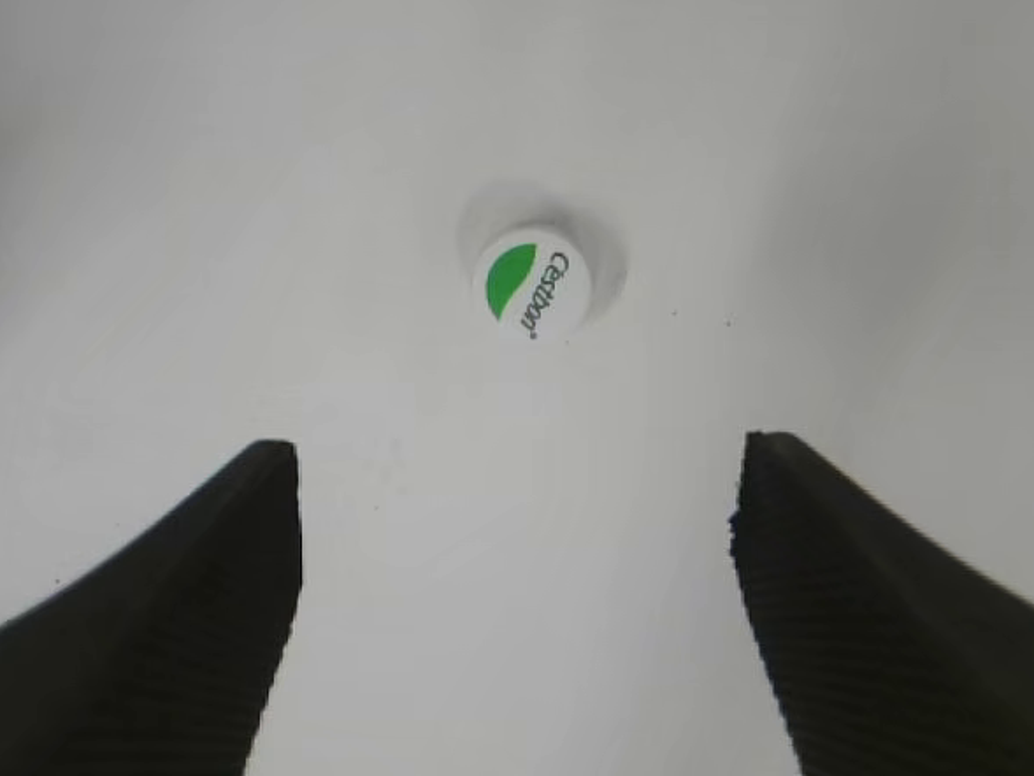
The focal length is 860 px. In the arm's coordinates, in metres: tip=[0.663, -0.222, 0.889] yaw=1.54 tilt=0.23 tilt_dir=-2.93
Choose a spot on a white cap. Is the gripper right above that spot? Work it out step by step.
White cap: at (532, 283)
Going straight down, the gripper lands at: (536, 350)
Gap right in the picture: about -0.002 m
Gap up in the picture: about 0.017 m
Picture right, in the arm's axes = (cos(yaw), sin(yaw)) = (cos(1.54), sin(1.54)) = (0.031, 1.000)
Picture up, in the arm's axes = (-sin(yaw), cos(yaw)) = (-1.000, 0.031)
Move = gap right * picture right + gap up * picture up = -0.002 * (0.031, 1.000) + 0.017 * (-1.000, 0.031) = (-0.017, -0.001) m
Target = tip + move = (0.663, -0.222) + (-0.017, -0.001) = (0.646, -0.223) m
Distance to move = sqrt((-0.017)^2 + (-0.001)^2) = 0.017 m
Lined up (within 0.02 m)? 0.017 < 0.02, so yes
